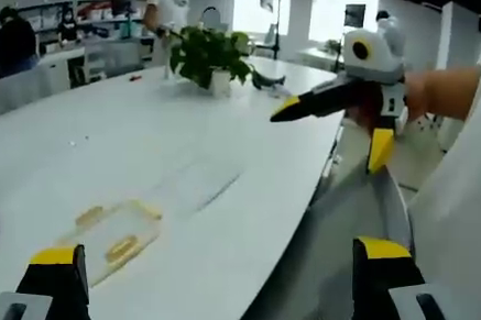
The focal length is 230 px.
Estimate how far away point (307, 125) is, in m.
0.771
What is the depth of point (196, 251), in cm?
33.0
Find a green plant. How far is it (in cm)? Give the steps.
Location: (203, 51)
Endpoints: (171, 54), (244, 63)
Size in pixels = sqrt((244 - 171)^2 + (63 - 54)^2) = 74 px
True size: about 30.2 cm
Depth = focal length * true size / size in pixels = 230 * 30.2 / 74 = 93.9 cm
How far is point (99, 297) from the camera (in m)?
0.233
